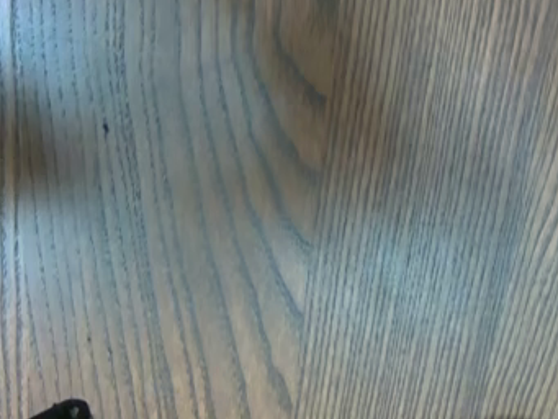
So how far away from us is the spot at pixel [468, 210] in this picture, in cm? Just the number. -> 22.4
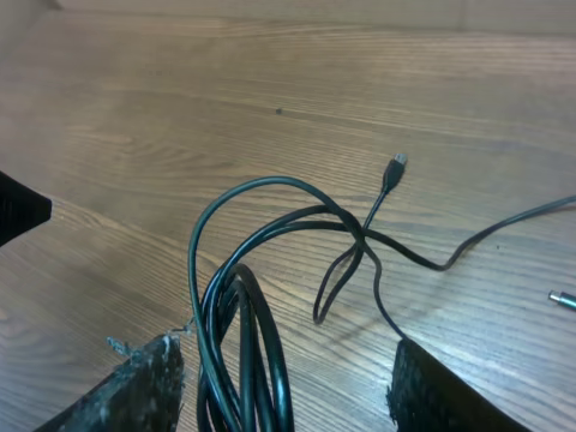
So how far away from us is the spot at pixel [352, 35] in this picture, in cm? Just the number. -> 53.2
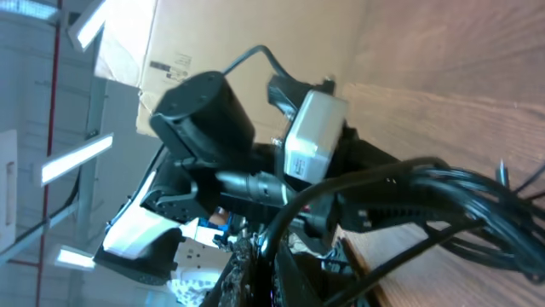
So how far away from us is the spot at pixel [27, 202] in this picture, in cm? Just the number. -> 323.3
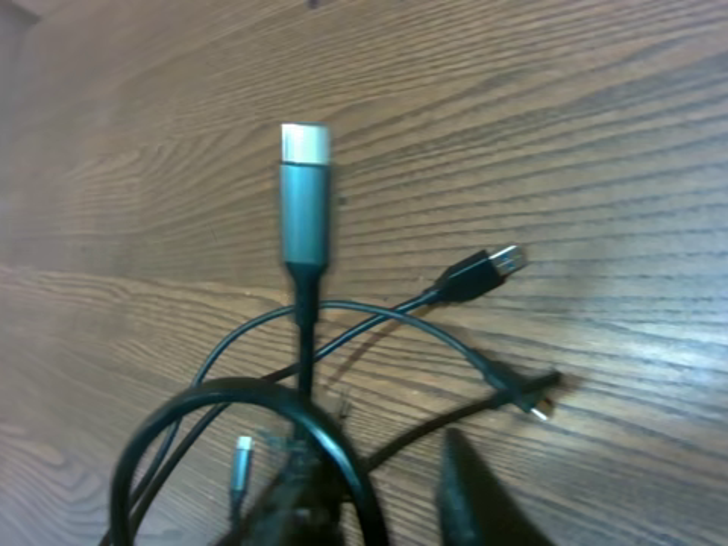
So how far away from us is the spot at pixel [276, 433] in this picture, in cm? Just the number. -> 29.2
